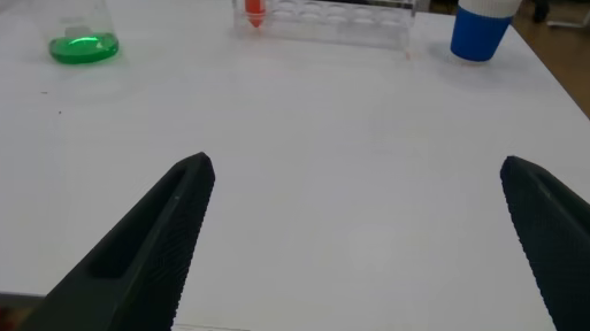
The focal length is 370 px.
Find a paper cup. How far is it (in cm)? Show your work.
Pixel: (487, 6)
Opposite edges: (457, 15), (509, 25)
Apparent size = √((509 - 457)² + (25 - 15)²) = 53 px
Real size ≈ 6.5 cm
Distance from the camera = focal length × real size / apparent size = 370 × 6.5 / 53 = 45.4 cm
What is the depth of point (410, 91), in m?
0.44
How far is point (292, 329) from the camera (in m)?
0.23
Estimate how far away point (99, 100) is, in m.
0.38
